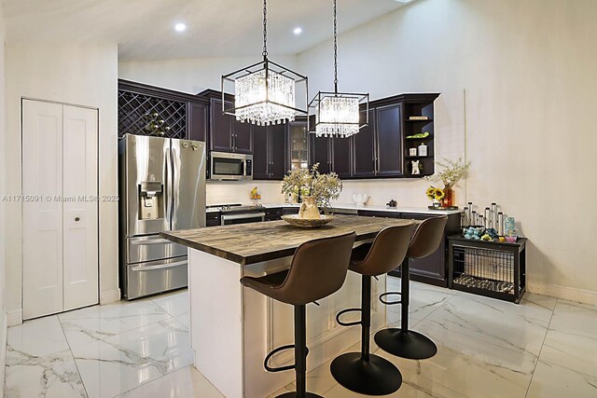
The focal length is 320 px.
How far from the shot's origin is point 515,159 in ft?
12.6

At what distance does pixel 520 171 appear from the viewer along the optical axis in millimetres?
3801

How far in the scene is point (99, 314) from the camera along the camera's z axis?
3176 millimetres

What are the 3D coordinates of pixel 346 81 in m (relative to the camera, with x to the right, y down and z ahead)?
(0.85, -2.08, 5.64)

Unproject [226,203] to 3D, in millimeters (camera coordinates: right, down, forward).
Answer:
(-1181, 76, 5199)

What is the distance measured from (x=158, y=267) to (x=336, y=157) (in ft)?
10.3

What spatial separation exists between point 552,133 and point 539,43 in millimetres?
1053

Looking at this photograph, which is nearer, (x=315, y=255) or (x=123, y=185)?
(x=315, y=255)

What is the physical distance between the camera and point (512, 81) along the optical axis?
12.6ft

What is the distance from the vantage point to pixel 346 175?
17.0 ft

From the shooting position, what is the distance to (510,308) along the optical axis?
328 centimetres

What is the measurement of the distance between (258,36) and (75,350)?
4.44 m

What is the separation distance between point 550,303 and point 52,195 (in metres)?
5.26

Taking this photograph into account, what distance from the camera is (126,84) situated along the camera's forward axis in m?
3.84

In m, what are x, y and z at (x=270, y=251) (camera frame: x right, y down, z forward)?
(-0.14, 0.26, 1.61)

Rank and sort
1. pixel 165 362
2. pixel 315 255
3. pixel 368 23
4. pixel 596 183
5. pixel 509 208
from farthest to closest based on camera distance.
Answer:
pixel 368 23
pixel 509 208
pixel 596 183
pixel 165 362
pixel 315 255

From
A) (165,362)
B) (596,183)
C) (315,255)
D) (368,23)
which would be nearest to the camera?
(315,255)

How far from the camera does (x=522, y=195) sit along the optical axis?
3797 millimetres

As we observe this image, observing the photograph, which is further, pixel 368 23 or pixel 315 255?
pixel 368 23

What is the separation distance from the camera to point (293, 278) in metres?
1.48

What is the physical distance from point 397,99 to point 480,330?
10.2ft

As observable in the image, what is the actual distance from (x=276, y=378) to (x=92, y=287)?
2.53m

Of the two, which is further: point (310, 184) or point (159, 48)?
point (159, 48)
